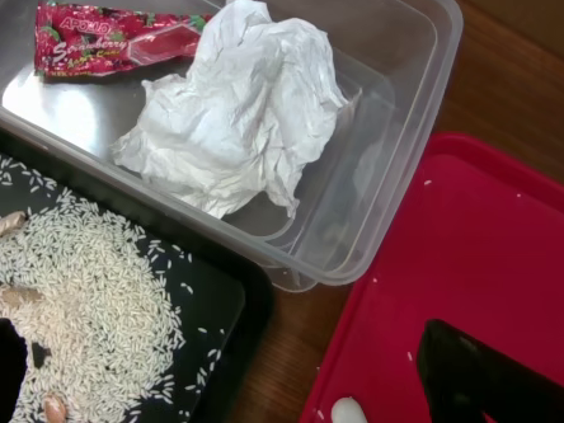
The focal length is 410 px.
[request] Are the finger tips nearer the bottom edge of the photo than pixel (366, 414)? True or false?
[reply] False
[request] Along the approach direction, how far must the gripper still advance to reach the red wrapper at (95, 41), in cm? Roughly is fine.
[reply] Approx. 25 cm
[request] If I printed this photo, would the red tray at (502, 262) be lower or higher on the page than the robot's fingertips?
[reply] Higher
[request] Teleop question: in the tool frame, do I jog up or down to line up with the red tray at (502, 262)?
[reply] Down
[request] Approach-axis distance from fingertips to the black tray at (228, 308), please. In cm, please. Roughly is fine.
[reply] Approx. 15 cm
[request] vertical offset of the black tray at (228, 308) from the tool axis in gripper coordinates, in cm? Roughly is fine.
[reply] Down by 12 cm
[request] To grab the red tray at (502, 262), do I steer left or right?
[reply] Right
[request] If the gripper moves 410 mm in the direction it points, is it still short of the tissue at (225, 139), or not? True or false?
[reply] False
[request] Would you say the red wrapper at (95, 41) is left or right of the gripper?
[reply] Left
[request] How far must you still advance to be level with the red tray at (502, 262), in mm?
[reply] Approx. 194 mm
